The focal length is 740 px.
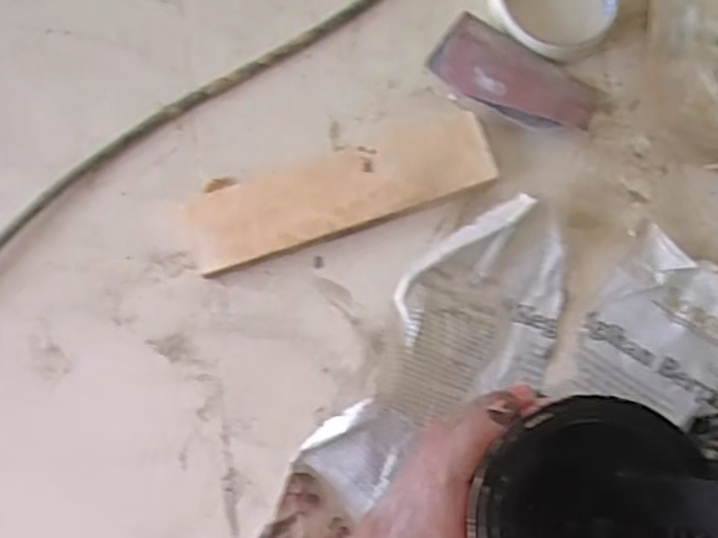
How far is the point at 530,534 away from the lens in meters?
0.358

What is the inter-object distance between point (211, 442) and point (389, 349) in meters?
0.121

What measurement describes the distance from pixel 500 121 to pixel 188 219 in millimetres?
202

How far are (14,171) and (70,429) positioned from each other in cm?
16.5

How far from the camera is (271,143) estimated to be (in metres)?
0.470

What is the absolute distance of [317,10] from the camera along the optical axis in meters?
0.489

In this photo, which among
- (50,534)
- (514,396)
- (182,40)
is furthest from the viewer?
(182,40)

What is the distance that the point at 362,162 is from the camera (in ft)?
1.487

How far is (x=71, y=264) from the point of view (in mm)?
451

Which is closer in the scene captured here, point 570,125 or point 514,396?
point 514,396

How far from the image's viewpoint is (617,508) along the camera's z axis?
36.8 centimetres

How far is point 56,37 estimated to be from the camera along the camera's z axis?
472mm

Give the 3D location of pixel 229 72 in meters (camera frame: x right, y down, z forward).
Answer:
(-0.082, -0.125, 0.472)

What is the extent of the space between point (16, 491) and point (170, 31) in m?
0.299

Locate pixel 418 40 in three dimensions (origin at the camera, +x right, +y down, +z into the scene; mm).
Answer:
(38, -148, 480)

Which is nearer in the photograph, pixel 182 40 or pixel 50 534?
pixel 50 534

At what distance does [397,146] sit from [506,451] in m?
0.209

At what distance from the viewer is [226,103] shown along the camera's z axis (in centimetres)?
47.2

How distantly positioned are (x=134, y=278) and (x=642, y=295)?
0.310 m

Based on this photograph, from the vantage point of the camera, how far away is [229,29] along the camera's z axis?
0.486 metres

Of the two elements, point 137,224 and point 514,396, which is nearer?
point 514,396

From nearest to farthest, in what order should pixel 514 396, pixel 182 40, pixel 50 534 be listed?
pixel 514 396, pixel 50 534, pixel 182 40

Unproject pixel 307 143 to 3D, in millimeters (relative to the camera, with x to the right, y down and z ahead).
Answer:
(-33, -80, 472)
